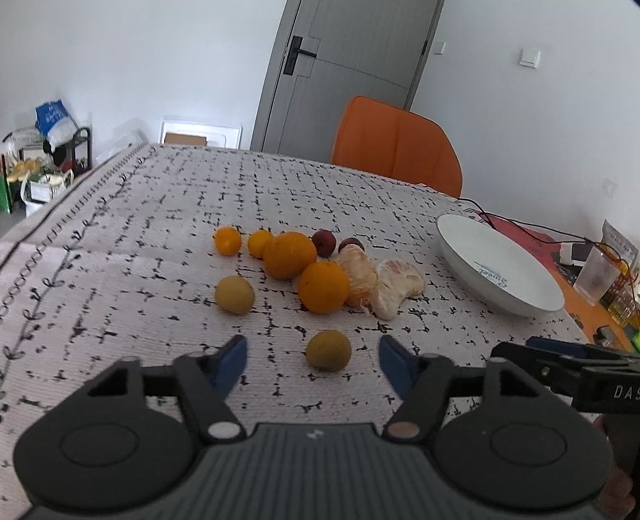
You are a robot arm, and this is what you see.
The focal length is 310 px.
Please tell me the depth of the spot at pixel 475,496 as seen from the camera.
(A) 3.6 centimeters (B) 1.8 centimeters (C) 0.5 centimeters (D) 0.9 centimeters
(A)
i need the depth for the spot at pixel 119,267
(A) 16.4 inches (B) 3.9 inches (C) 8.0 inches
(C)
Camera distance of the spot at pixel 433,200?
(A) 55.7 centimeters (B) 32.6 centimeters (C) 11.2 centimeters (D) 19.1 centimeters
(A)
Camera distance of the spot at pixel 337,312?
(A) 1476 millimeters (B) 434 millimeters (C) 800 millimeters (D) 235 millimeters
(D)
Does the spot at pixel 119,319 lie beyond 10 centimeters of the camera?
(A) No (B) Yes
(B)
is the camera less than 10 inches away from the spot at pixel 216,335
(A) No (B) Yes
(B)
